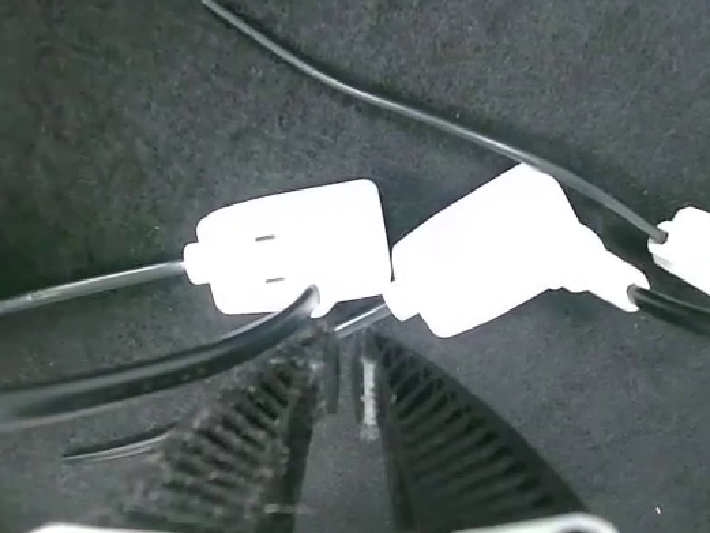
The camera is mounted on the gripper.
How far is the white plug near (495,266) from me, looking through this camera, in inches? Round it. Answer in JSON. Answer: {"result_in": 6}
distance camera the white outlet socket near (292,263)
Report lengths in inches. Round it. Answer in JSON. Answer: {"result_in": 7}
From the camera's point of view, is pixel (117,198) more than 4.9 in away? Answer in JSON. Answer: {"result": true}
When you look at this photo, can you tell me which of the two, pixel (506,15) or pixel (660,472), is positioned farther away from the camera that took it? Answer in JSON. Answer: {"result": "pixel (660,472)"}
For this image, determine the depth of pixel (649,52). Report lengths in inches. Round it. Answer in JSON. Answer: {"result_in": 6}
